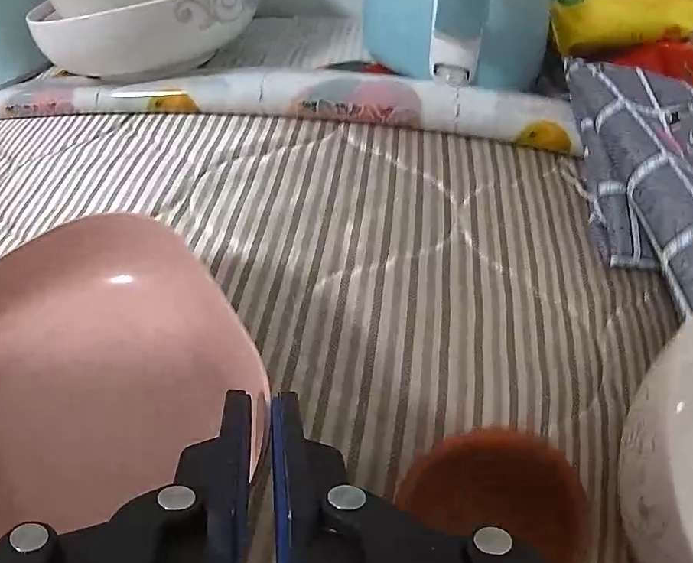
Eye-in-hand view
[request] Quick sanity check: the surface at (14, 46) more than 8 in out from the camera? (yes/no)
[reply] yes
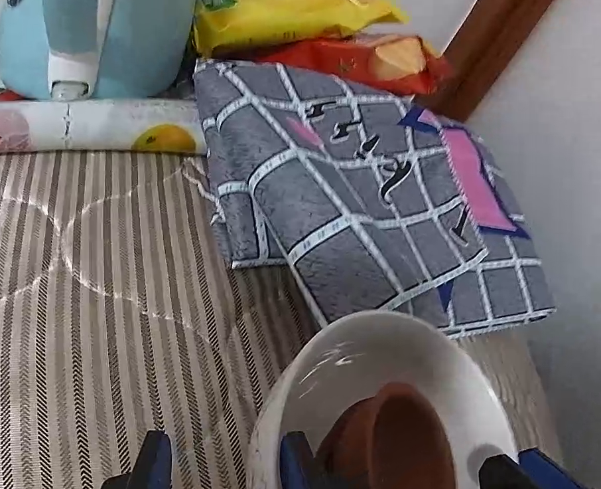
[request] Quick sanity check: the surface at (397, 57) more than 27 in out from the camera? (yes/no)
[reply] no
